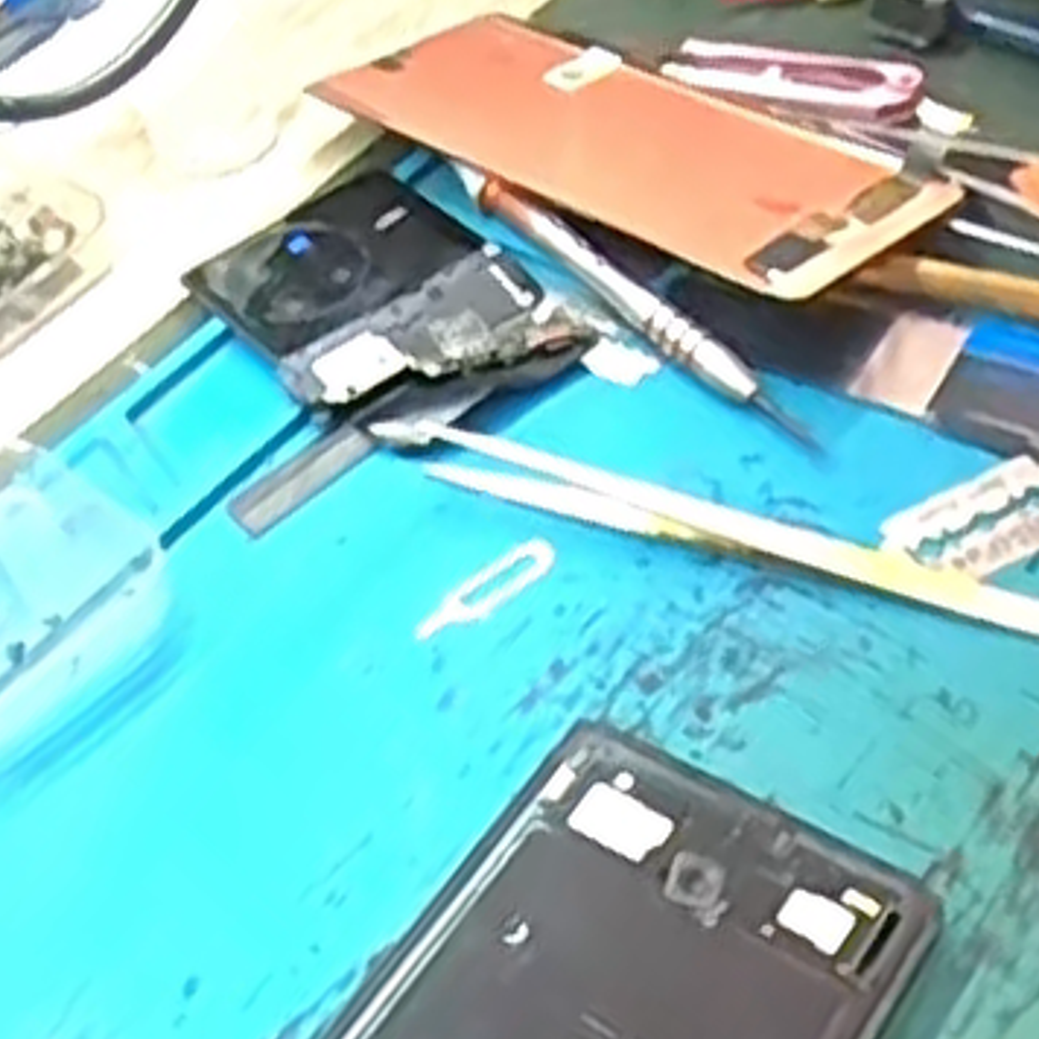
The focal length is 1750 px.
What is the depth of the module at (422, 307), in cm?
41.9
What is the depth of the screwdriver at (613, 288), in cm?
40.8
